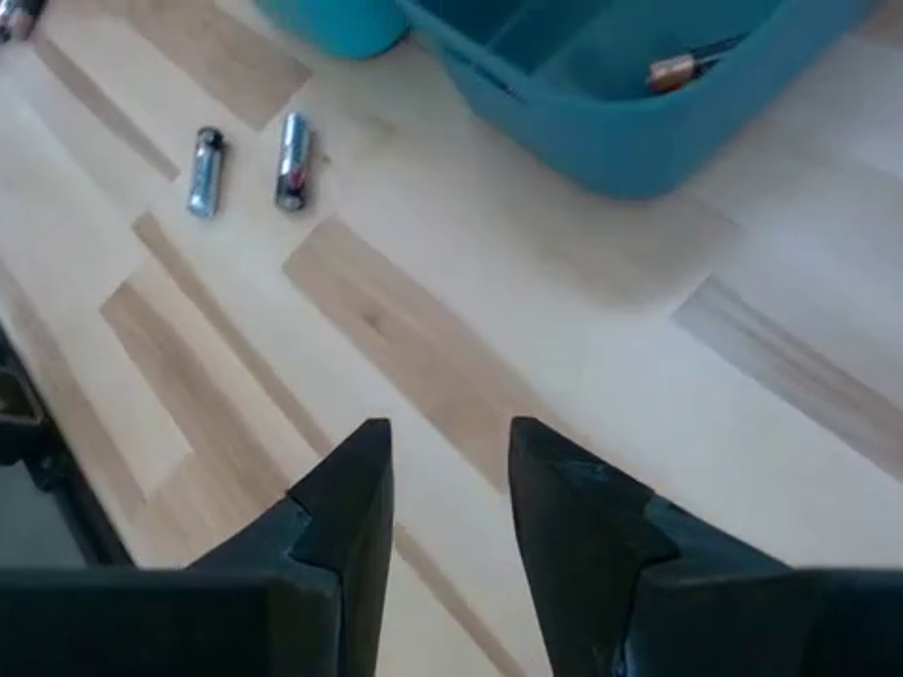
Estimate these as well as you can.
tcp to the silvery battery located at 211,141 along the approach axis, how far
Answer: Counting only the direction the gripper points, the silvery battery located at 211,141 is ahead of the jaw tips by 0.253 metres.
To center the silvery battery located at 211,141 on the gripper's axis, what sideways and vertical motion is required?
Answer: The end effector points straight at the silvery battery located at 211,141 after shifting 0.104 metres to the left and 0.042 metres up.
